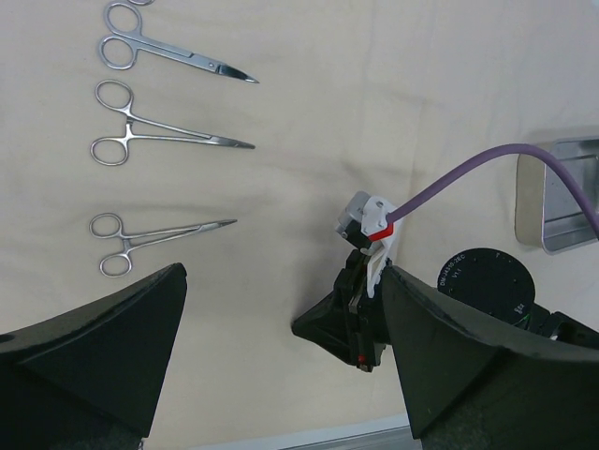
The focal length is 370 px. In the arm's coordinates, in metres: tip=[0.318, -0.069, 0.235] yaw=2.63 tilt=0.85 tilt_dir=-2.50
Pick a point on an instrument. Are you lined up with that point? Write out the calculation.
Instrument: at (198, 229)
Where the gripper would land if lowered straight down: (197, 220)
Offset right in the image ≈ 0.001 m
Offset up in the image ≈ -0.008 m
Image right, in the arm's axes = (cos(yaw), sin(yaw)) = (cos(2.63), sin(2.63)) = (-0.872, 0.490)
Image up, in the arm's axes = (-sin(yaw), cos(yaw)) = (-0.490, -0.872)
Move = offset right × image right + offset up × image up = 0.001 × (-0.872, 0.490) + (-0.008) × (-0.490, -0.872) = (0.003, 0.007) m
Goal = tip + move = (0.318, -0.069) + (0.003, 0.007) = (0.321, -0.062) m
Length of the move = √(0.003² + 0.007²) = 0.008 m
Lined up (within 0.02 m)? 0.008 < 0.02, so yes
